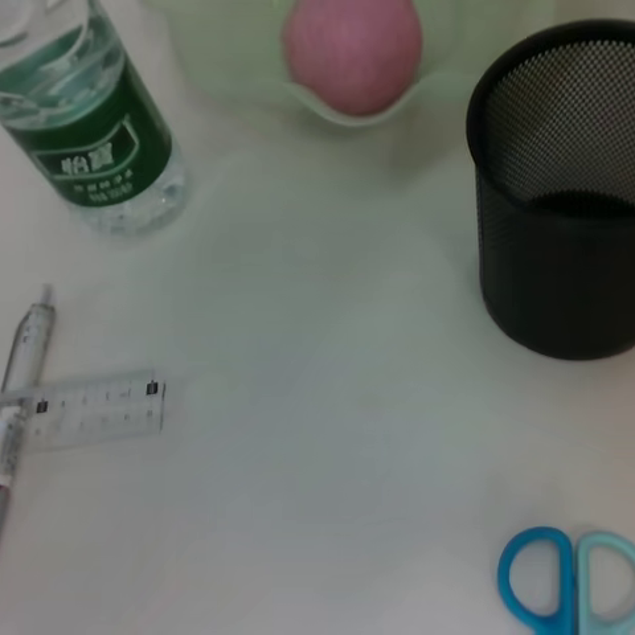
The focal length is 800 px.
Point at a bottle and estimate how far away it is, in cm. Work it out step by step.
Position in the image: (66, 106)
Edges: (14, 138), (127, 54)
Size in pixels = √((127 − 14)² + (138 − 54)²) = 141 px
Physical size ≈ 5.5 cm
Distance from the camera = focal length × physical size / size in pixels = 800 × 5.5 / 141 = 31.2 cm
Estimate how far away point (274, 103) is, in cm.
41.1
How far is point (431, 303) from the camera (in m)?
0.35
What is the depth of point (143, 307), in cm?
36.7
